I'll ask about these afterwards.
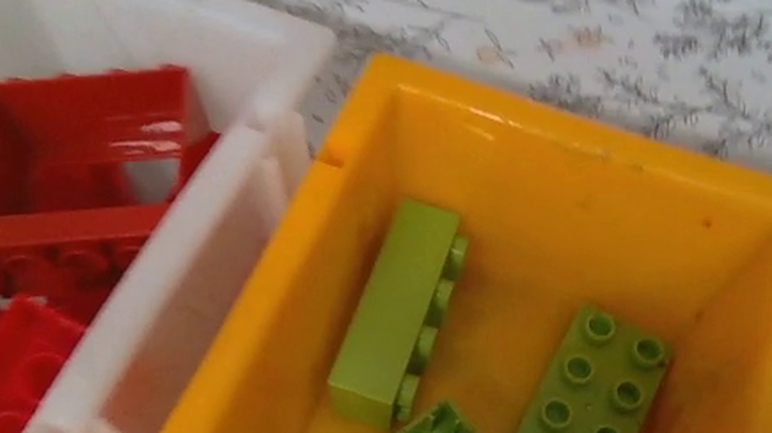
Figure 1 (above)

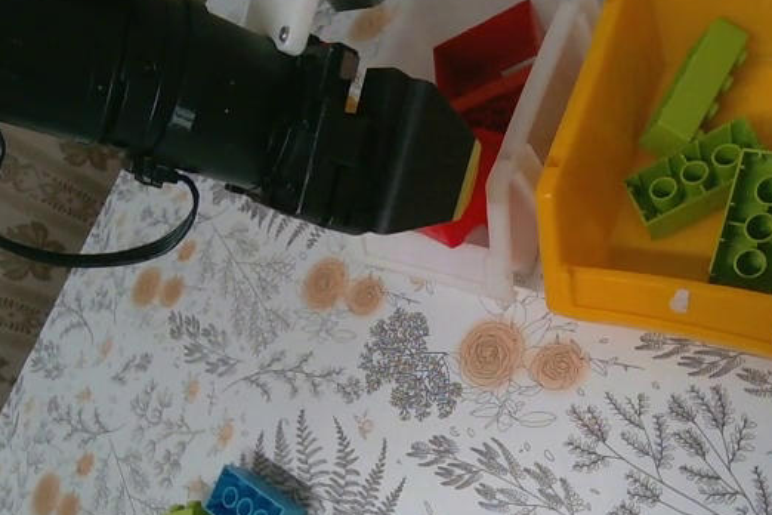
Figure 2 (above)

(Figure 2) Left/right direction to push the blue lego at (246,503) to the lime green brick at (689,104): right.
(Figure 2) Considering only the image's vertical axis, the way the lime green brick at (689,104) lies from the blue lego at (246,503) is up.
